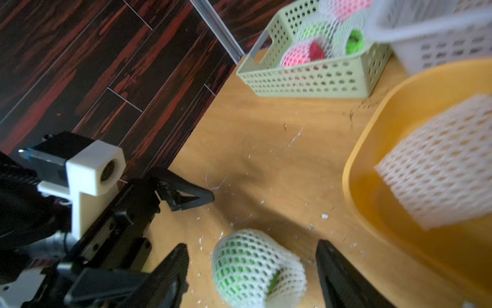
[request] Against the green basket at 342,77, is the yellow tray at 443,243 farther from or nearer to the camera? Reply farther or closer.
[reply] Closer
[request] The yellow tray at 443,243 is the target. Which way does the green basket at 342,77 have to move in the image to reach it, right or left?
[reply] Right
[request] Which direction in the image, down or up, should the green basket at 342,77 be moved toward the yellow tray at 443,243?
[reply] Down
